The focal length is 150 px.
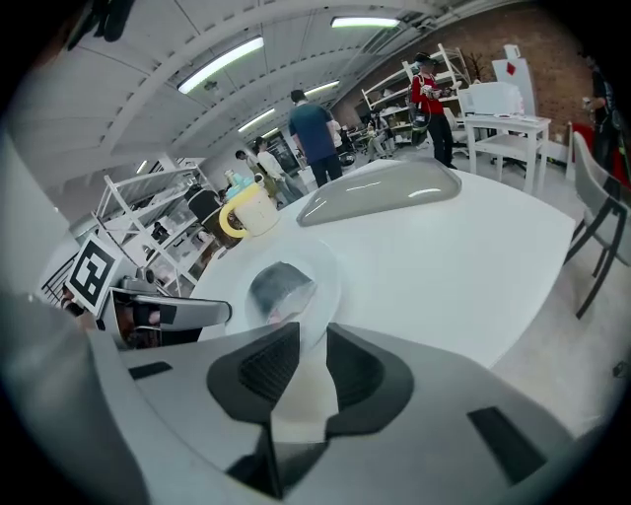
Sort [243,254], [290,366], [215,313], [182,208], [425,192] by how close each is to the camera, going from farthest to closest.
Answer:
1. [182,208]
2. [243,254]
3. [425,192]
4. [215,313]
5. [290,366]

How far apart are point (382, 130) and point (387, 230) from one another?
4239 mm

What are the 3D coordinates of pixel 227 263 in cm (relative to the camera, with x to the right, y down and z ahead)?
(-21.8, 3.3, 33.9)

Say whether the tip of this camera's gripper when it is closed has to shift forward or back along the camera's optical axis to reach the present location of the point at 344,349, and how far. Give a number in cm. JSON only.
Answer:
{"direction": "back", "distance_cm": 2.5}

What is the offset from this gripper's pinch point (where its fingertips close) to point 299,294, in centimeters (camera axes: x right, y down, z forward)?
(-0.8, -1.1, 3.3)

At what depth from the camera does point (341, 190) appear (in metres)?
0.30

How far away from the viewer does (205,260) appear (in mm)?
1782

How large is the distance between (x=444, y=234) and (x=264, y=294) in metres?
0.20

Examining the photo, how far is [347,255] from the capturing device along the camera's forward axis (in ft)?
0.55

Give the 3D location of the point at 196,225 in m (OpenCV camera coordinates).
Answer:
(-1.844, -0.395, 1.955)

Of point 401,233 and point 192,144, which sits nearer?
point 401,233

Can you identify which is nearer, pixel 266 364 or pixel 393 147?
pixel 266 364

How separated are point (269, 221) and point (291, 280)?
0.27 meters

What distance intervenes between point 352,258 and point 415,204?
0.12 m

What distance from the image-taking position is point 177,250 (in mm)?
1340

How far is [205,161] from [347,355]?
5516 mm

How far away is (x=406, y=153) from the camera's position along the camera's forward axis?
263.1 cm

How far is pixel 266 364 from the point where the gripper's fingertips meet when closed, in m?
0.04

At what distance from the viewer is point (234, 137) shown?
11.434 feet

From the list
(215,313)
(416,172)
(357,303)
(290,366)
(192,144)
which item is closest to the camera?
(290,366)

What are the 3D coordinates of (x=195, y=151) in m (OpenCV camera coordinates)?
(-3.364, -2.807, 3.067)

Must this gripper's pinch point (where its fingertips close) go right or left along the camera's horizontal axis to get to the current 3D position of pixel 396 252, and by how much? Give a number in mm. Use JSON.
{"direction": "right", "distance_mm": 89}

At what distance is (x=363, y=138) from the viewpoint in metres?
3.05

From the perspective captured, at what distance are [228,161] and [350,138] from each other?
3.54 m

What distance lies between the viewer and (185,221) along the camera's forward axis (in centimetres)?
181.7

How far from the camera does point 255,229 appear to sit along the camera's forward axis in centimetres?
37.0

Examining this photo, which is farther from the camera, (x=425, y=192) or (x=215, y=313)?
(x=425, y=192)
